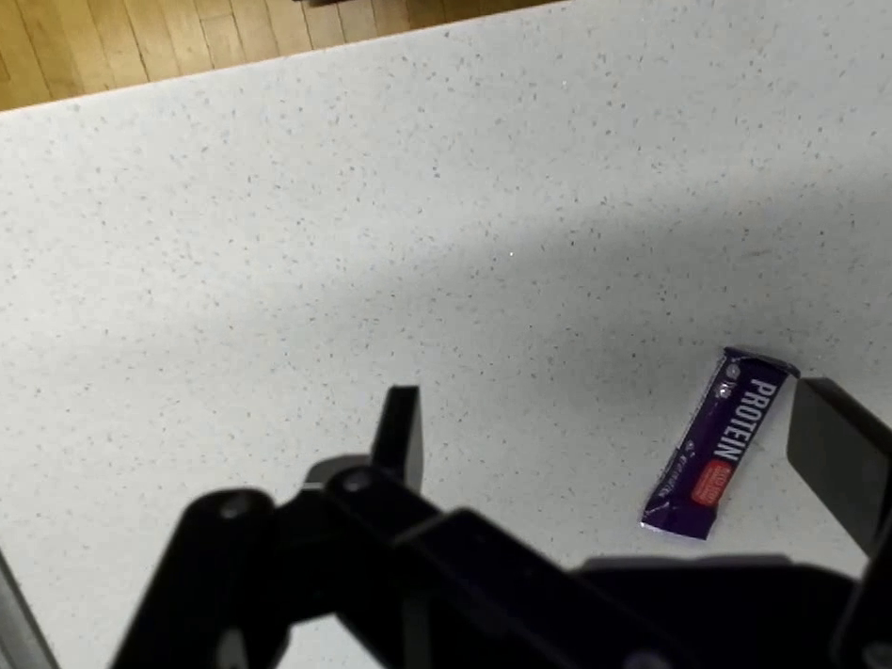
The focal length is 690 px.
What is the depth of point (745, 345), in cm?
43.8
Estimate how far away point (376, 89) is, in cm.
38.4
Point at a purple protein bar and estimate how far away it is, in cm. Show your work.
Position in the image: (720, 446)
Endpoints: (688, 430), (742, 458)
Size in pixels = √((742 − 688)² + (458 − 430)²) = 61 px
Physical size ≈ 3.9 cm
Depth = focal length × physical size ÷ size in pixels = 690 × 3.9 ÷ 61 = 44.1 cm
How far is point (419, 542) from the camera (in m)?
0.091
